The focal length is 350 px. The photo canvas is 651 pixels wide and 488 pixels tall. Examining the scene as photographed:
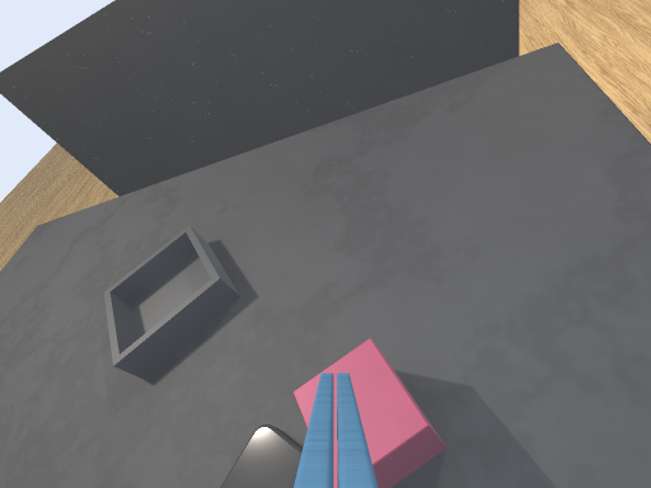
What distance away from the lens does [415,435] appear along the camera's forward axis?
139 millimetres

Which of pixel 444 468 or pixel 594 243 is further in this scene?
pixel 594 243

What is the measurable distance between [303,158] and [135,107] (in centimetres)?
40.7

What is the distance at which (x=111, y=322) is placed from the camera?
298 mm

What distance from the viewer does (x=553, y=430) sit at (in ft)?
0.524

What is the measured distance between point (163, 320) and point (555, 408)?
0.260m

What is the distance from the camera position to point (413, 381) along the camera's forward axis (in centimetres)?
19.7

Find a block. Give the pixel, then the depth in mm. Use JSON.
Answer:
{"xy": [380, 413], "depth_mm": 149}

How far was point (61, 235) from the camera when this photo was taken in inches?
21.08

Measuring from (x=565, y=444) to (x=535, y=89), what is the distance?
0.285 m

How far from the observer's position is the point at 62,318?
1.271 ft

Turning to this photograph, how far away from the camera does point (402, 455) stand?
0.147 metres

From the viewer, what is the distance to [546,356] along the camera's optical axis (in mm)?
179

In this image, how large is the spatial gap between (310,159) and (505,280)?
0.799ft

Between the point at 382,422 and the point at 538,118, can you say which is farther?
the point at 538,118

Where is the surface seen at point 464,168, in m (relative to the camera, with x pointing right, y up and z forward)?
(0.114, 0.062, 0.283)

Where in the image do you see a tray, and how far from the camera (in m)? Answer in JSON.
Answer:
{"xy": [160, 296], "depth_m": 0.335}

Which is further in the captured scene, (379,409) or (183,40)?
(183,40)

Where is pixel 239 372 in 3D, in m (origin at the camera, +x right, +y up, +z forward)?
(-0.061, -0.092, 0.248)
